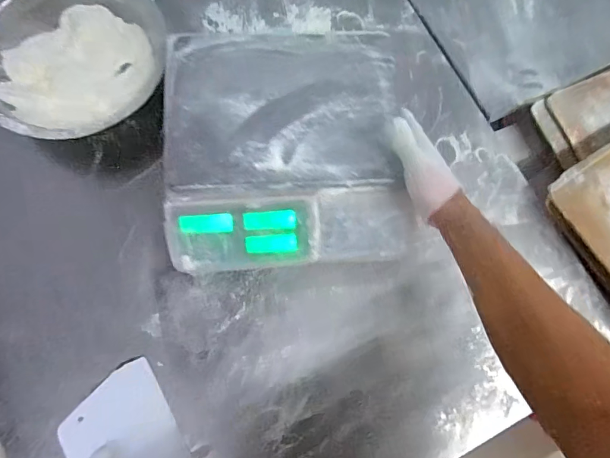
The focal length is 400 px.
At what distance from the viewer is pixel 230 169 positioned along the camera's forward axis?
19.83 inches

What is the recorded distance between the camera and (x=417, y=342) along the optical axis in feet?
1.929

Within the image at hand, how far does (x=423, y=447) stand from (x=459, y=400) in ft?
0.267

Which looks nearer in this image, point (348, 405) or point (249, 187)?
point (249, 187)

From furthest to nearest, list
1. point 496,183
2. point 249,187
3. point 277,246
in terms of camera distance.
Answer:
1. point 496,183
2. point 277,246
3. point 249,187

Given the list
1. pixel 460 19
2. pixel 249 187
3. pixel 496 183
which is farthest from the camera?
pixel 460 19

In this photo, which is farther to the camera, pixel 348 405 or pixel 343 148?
pixel 348 405

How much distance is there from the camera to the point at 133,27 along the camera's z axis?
660 mm

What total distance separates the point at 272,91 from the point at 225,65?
74mm

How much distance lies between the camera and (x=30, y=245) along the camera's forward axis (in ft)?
1.943

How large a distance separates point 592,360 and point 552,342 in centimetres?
3.3

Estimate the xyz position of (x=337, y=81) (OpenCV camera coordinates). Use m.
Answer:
(0.045, -0.201, 0.548)

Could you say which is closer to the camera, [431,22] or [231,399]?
[231,399]

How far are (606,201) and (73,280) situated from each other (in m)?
0.792

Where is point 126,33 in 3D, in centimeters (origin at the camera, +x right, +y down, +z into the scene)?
(-29.2, -32.1, 65.8)

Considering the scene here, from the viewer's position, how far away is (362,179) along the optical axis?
50.7 cm

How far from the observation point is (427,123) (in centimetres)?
66.9

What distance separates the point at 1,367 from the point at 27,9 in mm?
538

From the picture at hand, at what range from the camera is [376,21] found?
0.713 metres

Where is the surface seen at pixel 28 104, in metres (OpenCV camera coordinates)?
(-0.413, -0.186, 0.601)

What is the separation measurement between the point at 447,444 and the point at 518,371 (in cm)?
22.5

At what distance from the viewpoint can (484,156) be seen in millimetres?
652

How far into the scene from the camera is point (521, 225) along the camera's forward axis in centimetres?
61.4
